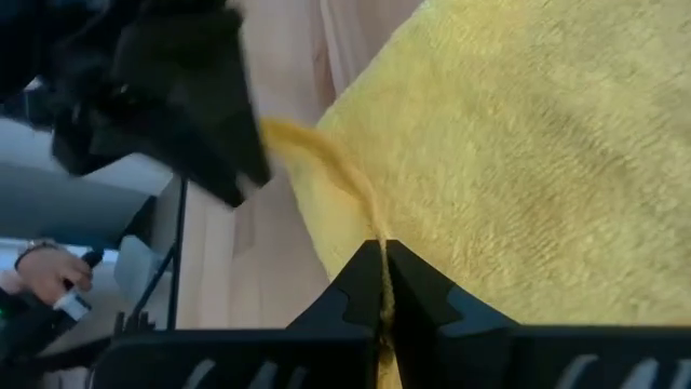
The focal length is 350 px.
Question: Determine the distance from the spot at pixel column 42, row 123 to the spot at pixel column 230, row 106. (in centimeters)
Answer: 9.6

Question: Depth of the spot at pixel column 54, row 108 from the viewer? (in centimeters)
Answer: 16.2

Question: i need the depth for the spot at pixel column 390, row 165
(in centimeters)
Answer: 15.4

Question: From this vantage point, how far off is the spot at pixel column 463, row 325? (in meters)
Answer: 0.058

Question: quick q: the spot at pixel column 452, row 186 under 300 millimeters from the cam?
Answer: Yes

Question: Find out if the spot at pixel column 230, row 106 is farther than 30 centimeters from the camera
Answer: No

